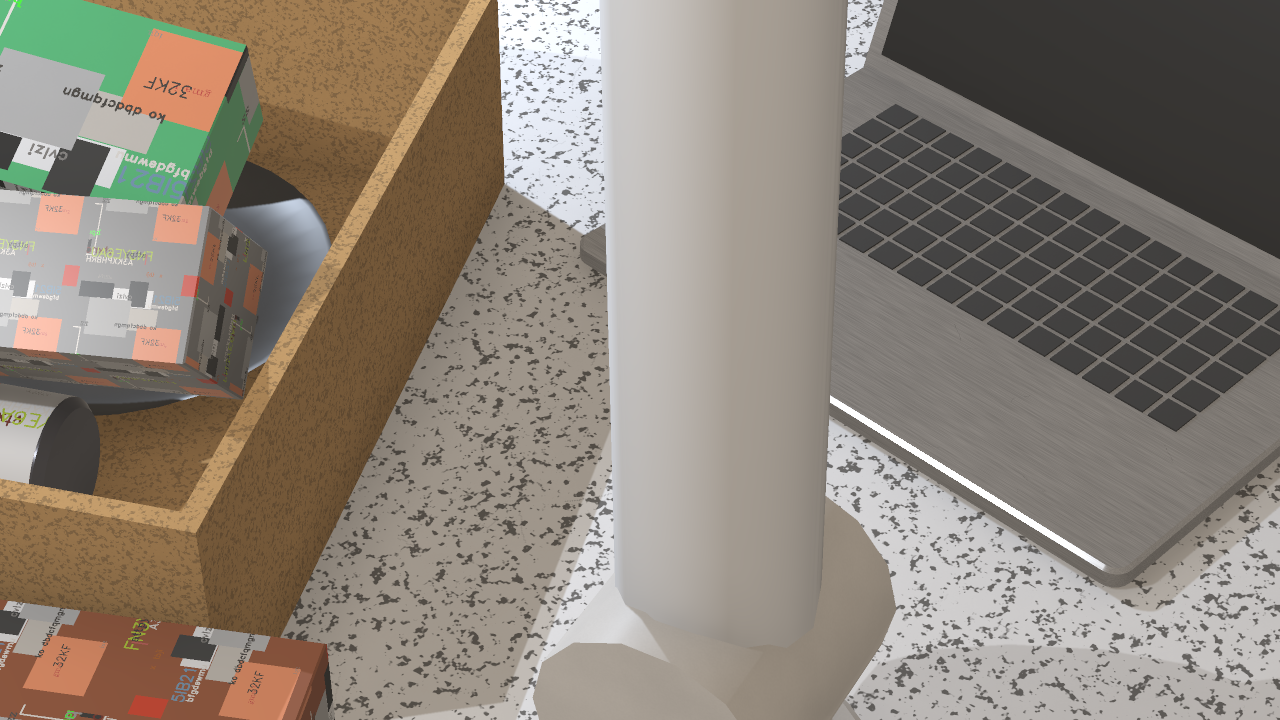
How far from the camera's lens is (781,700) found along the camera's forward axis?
0.909 m

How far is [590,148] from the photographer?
137.3cm

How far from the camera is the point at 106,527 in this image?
3.233ft

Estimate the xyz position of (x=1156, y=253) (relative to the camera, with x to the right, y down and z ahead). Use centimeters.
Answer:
(25.8, -5.3, 128.3)

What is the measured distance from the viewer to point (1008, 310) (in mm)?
1248

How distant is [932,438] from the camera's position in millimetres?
1178

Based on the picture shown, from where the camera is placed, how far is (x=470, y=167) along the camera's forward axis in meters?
1.276

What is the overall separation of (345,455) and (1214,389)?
40.7 cm

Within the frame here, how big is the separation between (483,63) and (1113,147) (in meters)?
0.327

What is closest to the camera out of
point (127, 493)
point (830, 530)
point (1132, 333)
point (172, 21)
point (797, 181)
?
point (797, 181)

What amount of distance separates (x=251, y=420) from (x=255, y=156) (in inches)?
14.39

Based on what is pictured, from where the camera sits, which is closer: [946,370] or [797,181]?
[797,181]

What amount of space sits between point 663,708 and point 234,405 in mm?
374

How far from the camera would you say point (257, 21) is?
51.53 inches

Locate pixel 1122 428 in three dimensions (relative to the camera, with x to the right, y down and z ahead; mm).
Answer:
(223, 32, 1184)

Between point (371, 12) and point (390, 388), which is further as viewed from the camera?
point (371, 12)

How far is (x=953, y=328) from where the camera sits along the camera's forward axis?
1.239m

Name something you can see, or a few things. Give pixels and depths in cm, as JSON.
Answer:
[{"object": "laptop", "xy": [1064, 262], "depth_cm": 127.9}]
